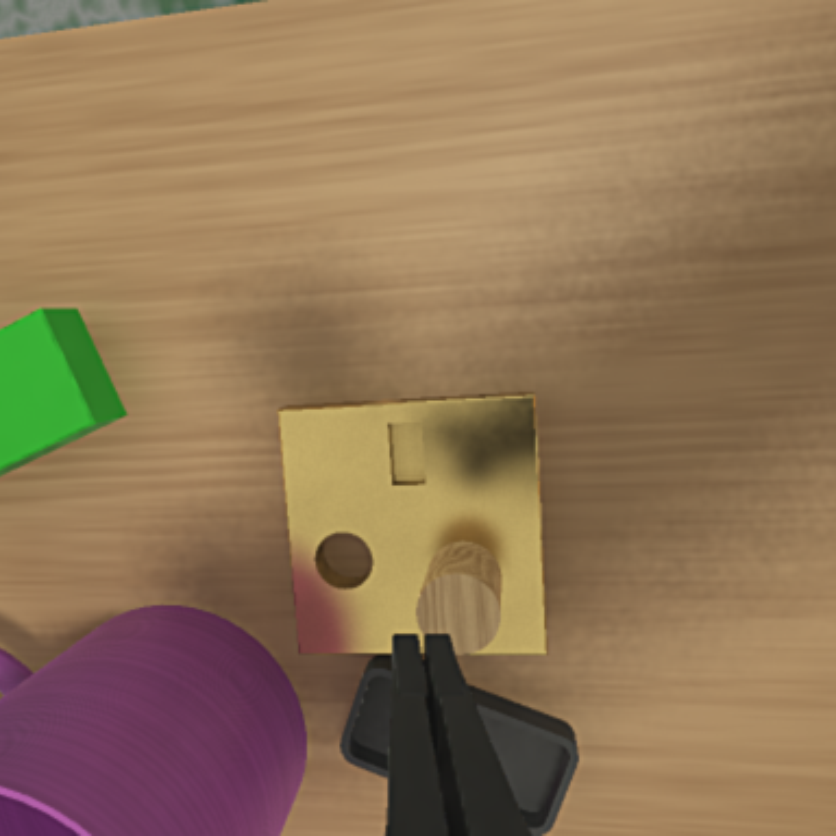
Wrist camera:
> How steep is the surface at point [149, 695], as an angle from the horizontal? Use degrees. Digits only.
90
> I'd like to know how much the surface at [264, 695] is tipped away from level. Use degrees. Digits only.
89
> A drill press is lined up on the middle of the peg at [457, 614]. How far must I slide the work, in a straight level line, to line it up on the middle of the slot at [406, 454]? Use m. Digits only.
0.04
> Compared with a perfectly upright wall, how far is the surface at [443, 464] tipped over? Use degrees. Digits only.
90
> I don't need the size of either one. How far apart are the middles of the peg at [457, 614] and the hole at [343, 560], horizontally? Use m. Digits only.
0.04
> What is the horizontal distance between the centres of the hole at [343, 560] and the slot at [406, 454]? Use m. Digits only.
0.04
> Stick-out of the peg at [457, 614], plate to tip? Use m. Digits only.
0.03
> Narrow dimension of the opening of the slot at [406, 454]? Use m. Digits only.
0.01
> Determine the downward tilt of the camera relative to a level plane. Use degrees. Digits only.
80
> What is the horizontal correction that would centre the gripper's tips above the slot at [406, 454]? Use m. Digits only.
0.03
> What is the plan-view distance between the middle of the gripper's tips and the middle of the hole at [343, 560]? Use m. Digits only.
0.03
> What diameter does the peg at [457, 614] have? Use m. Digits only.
0.02
